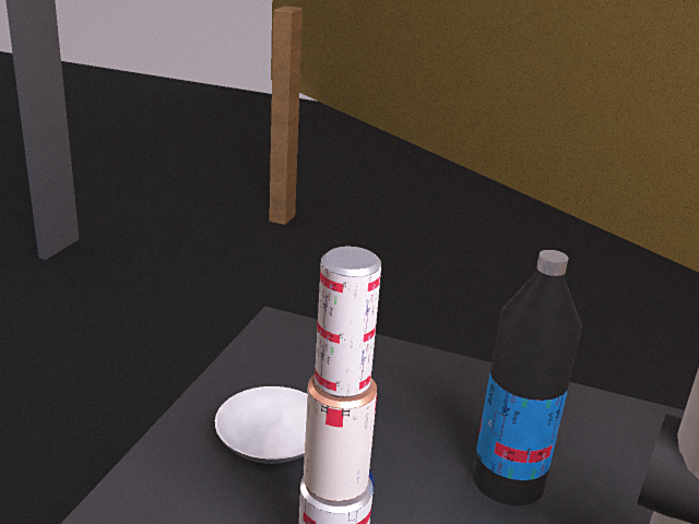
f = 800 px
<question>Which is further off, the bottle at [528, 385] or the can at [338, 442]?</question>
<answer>The bottle</answer>
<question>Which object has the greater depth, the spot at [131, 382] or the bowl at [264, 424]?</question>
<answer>The spot at [131, 382]</answer>
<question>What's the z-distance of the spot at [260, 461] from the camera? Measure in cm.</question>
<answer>95.4 centimeters</answer>
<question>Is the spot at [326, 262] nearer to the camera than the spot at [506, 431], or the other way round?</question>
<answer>The spot at [326, 262]</answer>
